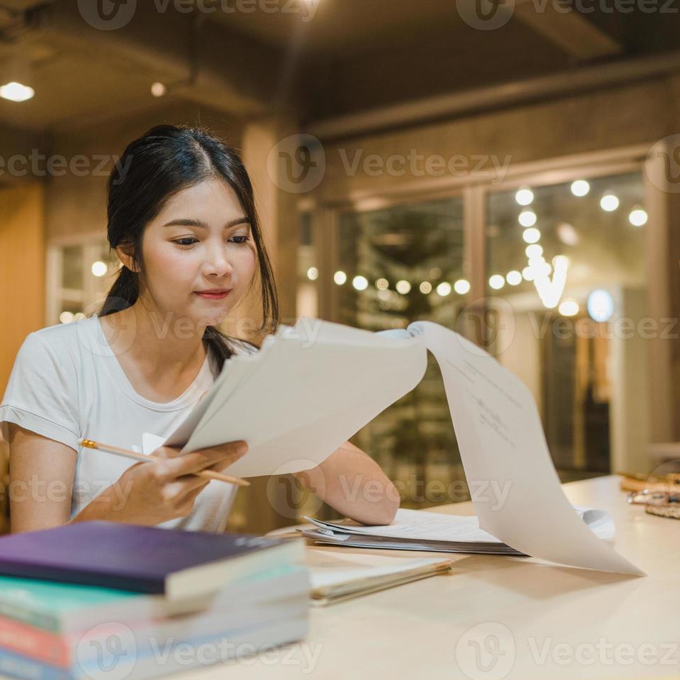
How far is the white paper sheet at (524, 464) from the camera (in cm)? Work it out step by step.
Edge pixels: (420, 322), (572, 567)
True span ~ 31.4 cm
Span in pixels = sqrt((572 - 420)**2 + (567 - 322)**2) = 288 px
Focal length ~ 850 px
Depth = focal length * true span / span in pixels = 850 * 31.4 / 288 = 92.7 cm
